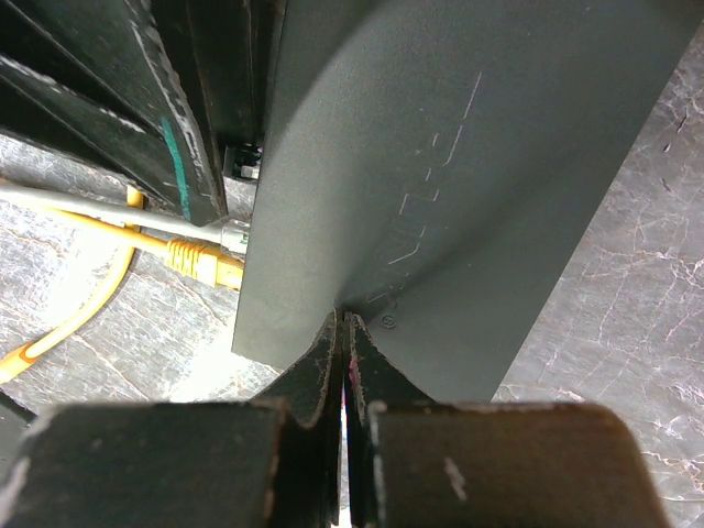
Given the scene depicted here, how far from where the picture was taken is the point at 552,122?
0.117 metres

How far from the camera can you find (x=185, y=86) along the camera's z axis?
0.090 m

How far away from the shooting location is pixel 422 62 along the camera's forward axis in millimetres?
114

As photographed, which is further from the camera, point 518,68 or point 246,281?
point 246,281

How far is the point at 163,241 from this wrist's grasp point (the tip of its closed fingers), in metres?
0.080

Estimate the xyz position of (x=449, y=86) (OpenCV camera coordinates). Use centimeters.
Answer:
(2.7, -4.8, 11.6)

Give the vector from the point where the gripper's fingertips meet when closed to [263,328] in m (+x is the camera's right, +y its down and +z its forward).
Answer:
(-0.030, 0.002, 0.009)

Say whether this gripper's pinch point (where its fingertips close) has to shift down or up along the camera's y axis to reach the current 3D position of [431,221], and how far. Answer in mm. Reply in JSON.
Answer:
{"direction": "up", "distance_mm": 34}

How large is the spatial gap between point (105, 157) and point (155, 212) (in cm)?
5.2

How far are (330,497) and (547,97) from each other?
0.362 ft

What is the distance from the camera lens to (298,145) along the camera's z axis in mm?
128

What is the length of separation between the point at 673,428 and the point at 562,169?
0.136 metres

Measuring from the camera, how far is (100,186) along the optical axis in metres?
0.174

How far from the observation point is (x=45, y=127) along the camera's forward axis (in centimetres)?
10.4

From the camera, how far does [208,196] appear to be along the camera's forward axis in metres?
0.124

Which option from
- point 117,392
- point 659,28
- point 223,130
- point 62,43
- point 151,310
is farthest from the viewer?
point 117,392

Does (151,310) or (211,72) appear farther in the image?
(151,310)

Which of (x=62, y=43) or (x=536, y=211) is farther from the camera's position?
(x=536, y=211)

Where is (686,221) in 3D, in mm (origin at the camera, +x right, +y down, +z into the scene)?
(114, -15, 144)

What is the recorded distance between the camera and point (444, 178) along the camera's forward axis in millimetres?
126

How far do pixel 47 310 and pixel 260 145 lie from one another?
148 mm

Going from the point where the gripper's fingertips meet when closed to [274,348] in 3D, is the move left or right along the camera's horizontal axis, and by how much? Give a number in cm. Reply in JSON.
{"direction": "left", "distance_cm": 2.6}

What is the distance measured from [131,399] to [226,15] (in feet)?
0.651

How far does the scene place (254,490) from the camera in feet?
0.100

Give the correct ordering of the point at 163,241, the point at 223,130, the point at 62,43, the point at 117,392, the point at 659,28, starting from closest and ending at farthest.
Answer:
the point at 62,43 → the point at 659,28 → the point at 223,130 → the point at 163,241 → the point at 117,392

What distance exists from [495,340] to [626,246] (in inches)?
2.28

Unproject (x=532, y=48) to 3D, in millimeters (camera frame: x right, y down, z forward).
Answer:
(47, -56, 111)
